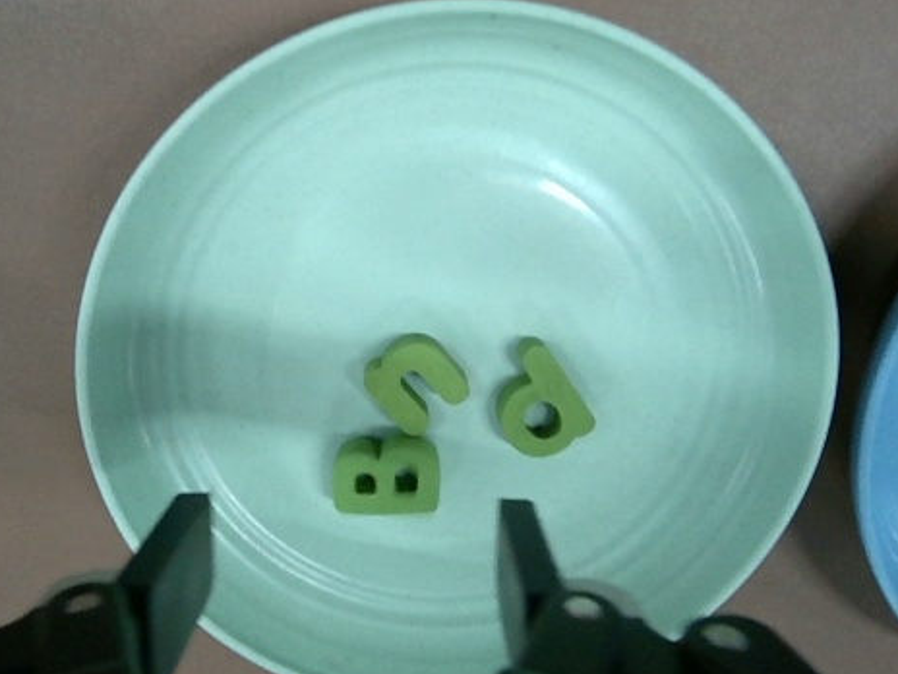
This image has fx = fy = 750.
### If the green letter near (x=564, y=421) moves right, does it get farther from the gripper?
Yes.

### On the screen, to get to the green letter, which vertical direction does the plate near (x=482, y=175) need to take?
Down.

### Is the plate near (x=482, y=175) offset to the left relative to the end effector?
No.

